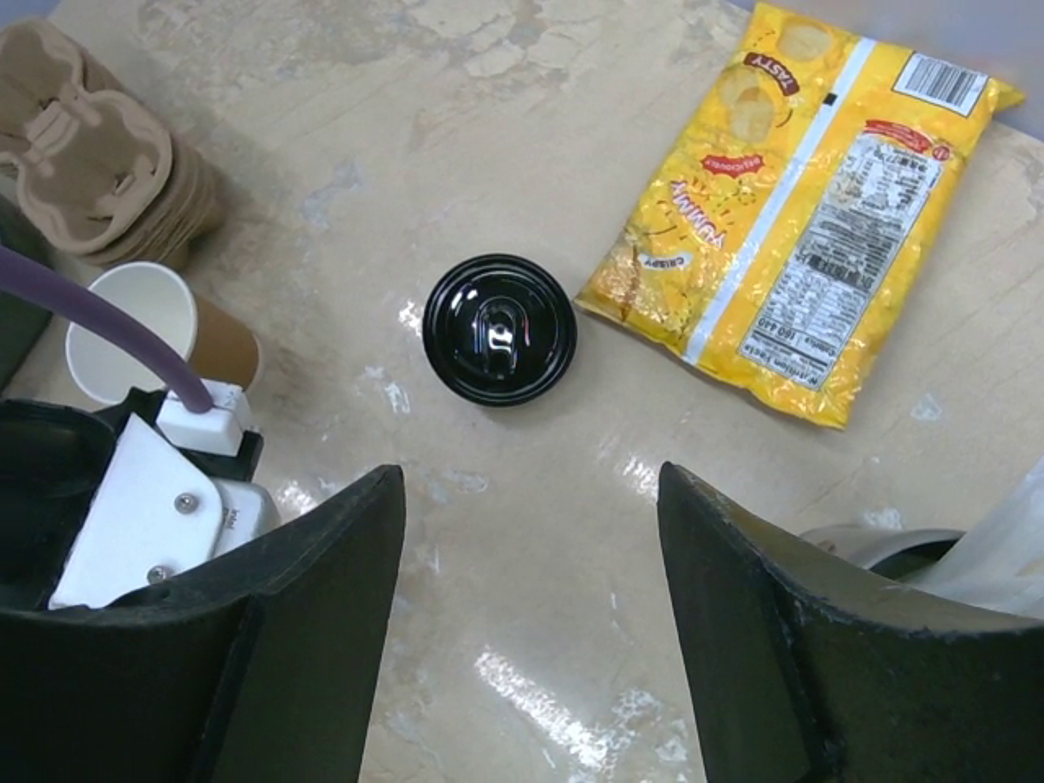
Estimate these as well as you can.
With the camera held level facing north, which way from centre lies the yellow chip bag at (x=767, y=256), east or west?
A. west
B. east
B
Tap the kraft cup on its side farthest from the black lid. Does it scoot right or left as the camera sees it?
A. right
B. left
A
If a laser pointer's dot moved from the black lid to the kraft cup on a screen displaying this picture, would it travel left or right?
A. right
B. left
B
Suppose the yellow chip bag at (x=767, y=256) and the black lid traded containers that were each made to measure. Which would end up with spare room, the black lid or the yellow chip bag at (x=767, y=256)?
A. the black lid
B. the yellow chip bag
A
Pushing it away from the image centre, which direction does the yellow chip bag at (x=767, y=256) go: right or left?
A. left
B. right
B
